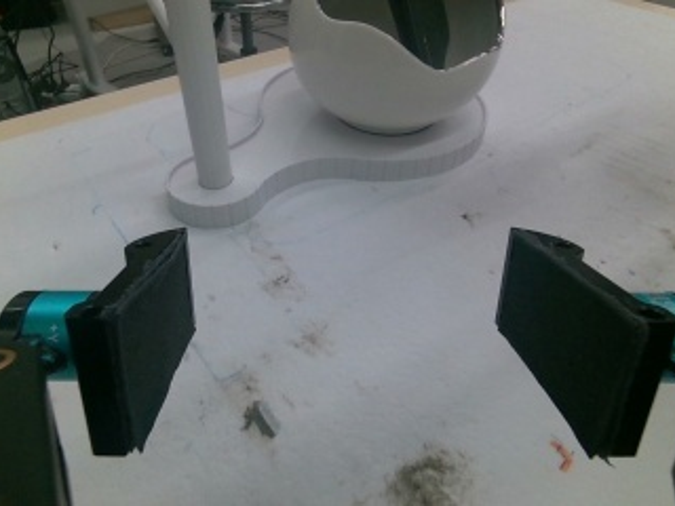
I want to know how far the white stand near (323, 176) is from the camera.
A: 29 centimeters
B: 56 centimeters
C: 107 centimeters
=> A
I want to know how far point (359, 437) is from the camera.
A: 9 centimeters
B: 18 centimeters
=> B
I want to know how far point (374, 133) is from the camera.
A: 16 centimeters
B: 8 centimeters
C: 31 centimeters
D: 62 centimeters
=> C
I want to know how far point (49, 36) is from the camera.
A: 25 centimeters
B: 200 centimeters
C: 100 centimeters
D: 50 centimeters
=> B
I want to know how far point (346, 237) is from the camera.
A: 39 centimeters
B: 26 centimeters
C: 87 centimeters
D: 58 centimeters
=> B
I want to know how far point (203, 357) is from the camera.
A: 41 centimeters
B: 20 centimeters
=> B
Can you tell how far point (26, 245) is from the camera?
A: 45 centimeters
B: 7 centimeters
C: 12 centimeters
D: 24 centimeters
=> D
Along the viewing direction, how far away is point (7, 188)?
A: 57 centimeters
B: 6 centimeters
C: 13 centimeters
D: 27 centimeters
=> D
